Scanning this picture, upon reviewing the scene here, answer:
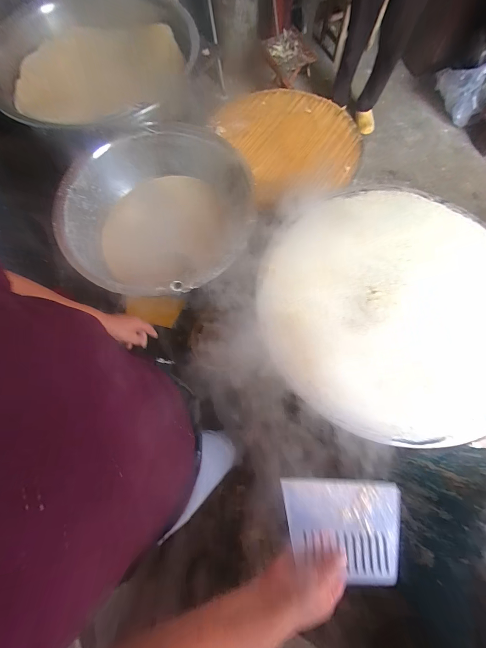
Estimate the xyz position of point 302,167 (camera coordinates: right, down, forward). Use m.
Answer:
(0.213, -0.554, 0.921)

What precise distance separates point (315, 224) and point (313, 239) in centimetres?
4.4

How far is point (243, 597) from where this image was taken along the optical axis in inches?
11.90

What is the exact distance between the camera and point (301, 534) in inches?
14.47

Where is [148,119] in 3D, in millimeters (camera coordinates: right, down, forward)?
(-273, -589, 747)

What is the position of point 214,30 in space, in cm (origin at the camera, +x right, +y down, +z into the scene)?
(-18.1, -188.1, 166.3)

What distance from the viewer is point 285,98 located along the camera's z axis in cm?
97.6

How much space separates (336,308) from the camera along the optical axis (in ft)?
1.896

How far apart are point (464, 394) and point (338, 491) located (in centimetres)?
34.9

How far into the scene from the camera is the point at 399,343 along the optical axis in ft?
1.779

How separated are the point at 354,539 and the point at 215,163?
97.8 centimetres

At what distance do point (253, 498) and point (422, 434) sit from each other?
33.91 inches

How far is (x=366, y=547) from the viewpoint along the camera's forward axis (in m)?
0.373

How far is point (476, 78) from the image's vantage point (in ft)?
4.375

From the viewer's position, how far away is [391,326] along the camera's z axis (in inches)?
21.63

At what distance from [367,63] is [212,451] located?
2.257 metres

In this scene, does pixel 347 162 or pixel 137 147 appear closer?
pixel 137 147

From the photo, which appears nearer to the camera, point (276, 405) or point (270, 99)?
point (276, 405)

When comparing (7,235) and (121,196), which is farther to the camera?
(7,235)

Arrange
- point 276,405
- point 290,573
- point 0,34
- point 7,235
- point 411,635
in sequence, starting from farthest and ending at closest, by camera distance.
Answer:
point 7,235 > point 411,635 > point 0,34 > point 276,405 > point 290,573

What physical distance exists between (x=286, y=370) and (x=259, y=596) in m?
0.341

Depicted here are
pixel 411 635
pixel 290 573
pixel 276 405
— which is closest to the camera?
pixel 290 573

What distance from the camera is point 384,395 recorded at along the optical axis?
0.535 metres
